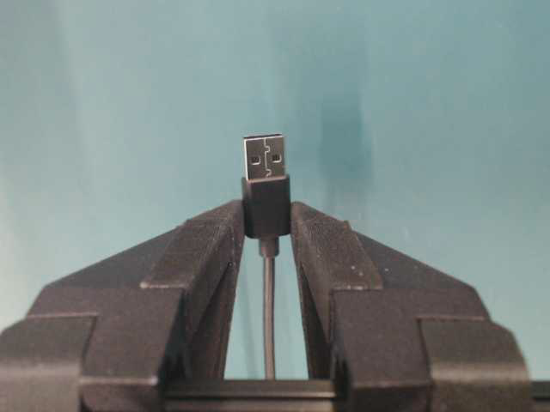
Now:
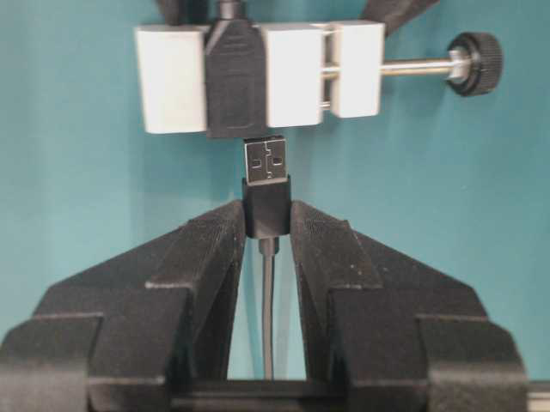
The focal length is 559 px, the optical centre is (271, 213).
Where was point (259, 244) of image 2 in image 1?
moved
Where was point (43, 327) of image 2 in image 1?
on the gripper
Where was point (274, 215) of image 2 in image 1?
moved
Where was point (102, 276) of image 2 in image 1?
on the gripper
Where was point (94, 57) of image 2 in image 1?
out of view
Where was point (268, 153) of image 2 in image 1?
moved
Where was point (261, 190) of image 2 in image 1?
moved
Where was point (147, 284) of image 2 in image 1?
on the gripper
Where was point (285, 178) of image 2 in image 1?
moved
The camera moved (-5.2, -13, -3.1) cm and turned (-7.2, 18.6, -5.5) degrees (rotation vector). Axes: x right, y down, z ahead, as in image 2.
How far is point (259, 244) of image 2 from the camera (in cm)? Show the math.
Match in image 1: it moved, so can't triangulate
Depth by eye ≈ 17.1 cm
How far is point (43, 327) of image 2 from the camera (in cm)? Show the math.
Match in image 1: it moves with the camera, so can't triangulate
Depth by eye ≈ 8.0 cm
